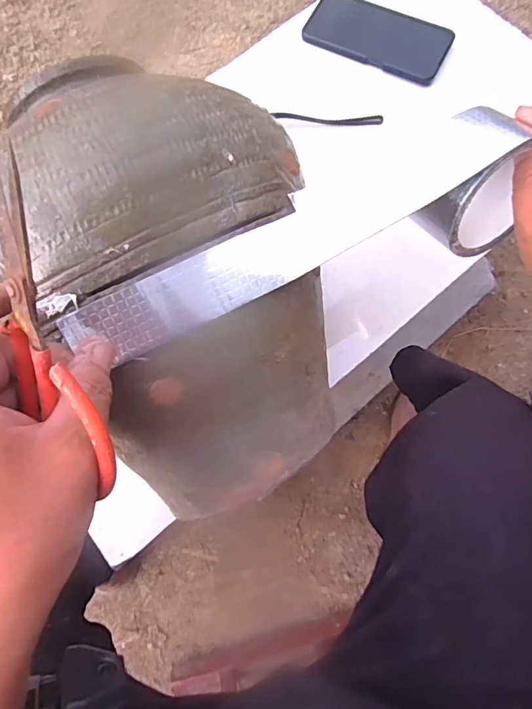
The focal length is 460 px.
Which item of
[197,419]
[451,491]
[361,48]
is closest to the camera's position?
[197,419]

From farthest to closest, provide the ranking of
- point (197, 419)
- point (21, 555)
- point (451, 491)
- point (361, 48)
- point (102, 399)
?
point (361, 48) → point (451, 491) → point (197, 419) → point (102, 399) → point (21, 555)

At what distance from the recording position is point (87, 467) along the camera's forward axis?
0.19 meters

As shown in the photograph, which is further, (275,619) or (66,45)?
(66,45)

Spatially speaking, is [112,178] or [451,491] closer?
[112,178]

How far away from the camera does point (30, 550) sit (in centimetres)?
17.7

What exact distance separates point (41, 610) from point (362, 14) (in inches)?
25.11

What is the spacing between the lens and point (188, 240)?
0.25 m

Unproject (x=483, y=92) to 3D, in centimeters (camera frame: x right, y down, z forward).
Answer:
(24.2, -29.4, 50.7)

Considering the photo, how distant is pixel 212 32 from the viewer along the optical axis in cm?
96.9

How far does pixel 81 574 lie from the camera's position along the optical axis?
1.690ft

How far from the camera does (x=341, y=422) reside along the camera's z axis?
776 millimetres

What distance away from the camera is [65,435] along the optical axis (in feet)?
0.64

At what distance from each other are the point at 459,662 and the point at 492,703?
2.4cm

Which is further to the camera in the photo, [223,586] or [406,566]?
[223,586]

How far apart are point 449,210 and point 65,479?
0.28 m

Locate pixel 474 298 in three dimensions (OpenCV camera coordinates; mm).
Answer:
(355, -97, 803)

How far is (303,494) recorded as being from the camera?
784 mm

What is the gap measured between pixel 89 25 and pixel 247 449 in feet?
3.62

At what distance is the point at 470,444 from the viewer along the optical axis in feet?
1.13

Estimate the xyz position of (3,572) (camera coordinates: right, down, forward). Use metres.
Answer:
(-0.097, 0.080, 0.173)

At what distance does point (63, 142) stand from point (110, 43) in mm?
952

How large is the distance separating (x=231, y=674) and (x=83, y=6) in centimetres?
132.6
